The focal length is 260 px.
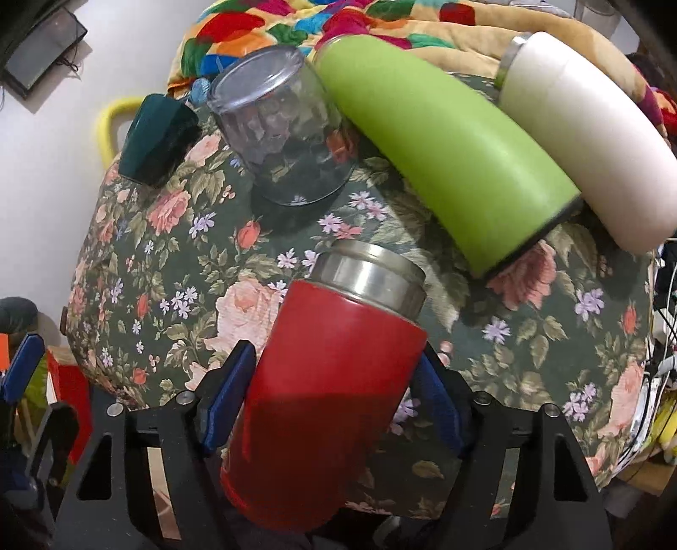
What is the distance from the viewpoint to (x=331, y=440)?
81mm

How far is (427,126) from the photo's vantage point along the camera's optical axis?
3.71 inches

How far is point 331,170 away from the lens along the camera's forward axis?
0.15 m

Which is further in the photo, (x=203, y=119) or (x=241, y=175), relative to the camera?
(x=203, y=119)

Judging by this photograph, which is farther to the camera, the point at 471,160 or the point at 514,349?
the point at 514,349

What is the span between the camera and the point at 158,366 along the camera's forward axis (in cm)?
17.0

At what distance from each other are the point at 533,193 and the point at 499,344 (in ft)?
0.27

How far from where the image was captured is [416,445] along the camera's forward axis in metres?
0.11

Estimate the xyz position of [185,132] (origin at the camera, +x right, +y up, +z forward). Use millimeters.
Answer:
(-152, 154, 211)

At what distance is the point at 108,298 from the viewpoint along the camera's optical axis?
212mm

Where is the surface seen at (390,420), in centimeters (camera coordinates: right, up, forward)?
(2.5, -5.8, 9.5)

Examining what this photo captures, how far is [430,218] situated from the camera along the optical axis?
0.457 feet

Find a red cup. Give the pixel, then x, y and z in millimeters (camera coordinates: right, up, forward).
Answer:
(330, 381), at (0, -33, 82)

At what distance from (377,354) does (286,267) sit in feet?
0.30

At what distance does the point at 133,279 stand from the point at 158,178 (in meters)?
0.11

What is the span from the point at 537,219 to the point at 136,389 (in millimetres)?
294

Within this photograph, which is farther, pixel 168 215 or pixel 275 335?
pixel 168 215

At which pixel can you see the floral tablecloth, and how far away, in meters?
(203, 262), 0.176 meters

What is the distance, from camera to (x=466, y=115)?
0.273 feet
